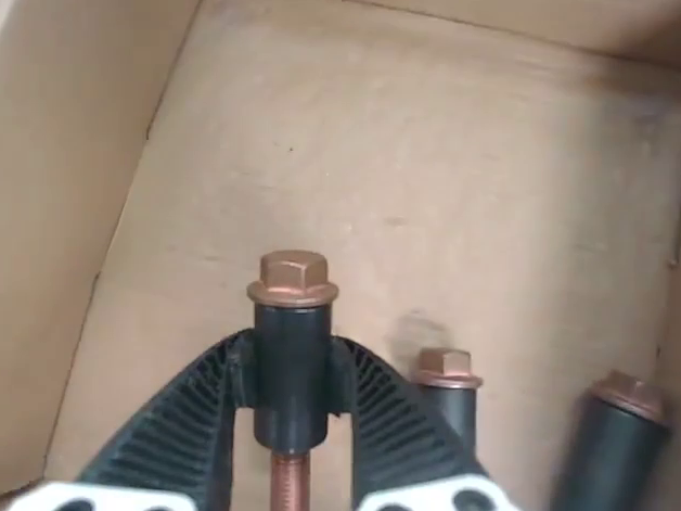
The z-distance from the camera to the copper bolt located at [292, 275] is 11.2 centimetres.
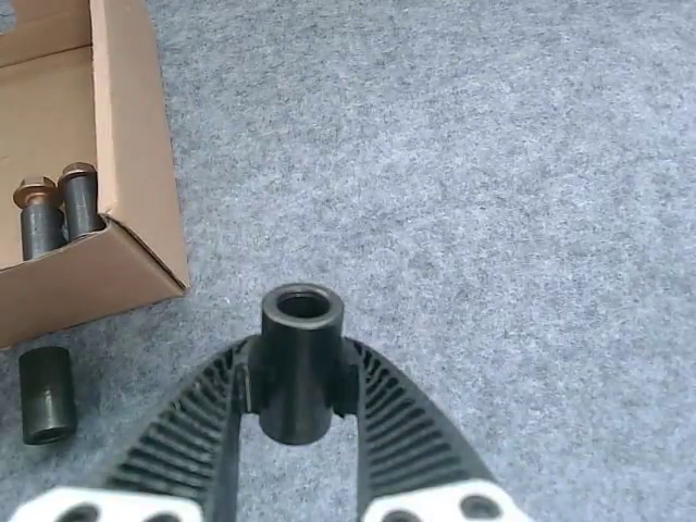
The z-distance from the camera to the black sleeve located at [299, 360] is 11.1 centimetres.
